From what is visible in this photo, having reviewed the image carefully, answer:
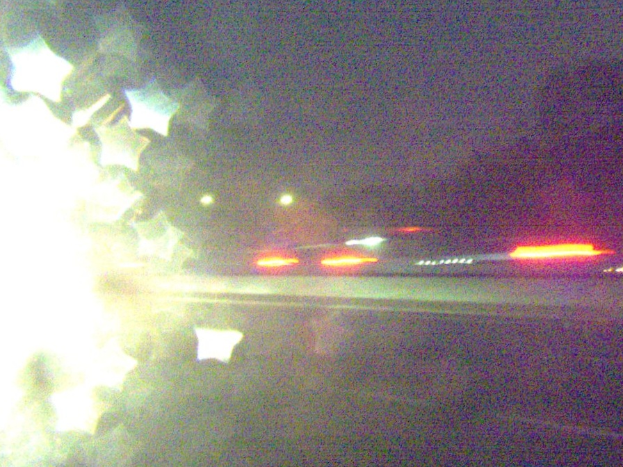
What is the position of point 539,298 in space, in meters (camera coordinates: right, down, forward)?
(5.26, 1.46, 15.65)

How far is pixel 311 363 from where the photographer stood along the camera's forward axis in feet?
32.4

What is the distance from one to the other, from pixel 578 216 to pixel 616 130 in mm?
11067

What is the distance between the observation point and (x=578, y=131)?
7548 cm

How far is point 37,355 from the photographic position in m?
11.7

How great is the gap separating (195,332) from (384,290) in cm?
616

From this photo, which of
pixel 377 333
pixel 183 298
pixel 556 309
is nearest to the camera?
pixel 377 333

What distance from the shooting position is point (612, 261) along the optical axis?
1887 cm

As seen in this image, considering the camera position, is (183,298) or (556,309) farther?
(183,298)

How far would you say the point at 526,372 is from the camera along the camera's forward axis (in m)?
8.46

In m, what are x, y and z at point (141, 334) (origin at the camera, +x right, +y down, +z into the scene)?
(-3.60, 2.11, 15.00)

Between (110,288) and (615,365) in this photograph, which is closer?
(615,365)

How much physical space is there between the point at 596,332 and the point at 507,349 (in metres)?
3.04

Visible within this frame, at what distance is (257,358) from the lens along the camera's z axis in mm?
10478

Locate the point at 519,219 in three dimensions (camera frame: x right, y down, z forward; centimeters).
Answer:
(1869, -115, 6147)

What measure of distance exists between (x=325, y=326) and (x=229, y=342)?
3.19 m

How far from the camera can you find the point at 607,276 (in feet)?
53.2

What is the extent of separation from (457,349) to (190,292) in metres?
17.7

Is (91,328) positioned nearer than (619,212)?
Yes

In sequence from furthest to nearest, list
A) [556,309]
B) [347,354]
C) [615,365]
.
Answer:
1. [556,309]
2. [347,354]
3. [615,365]

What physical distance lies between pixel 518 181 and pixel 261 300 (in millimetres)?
55106

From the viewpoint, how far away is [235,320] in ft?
58.1

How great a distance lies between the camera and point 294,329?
49.2ft
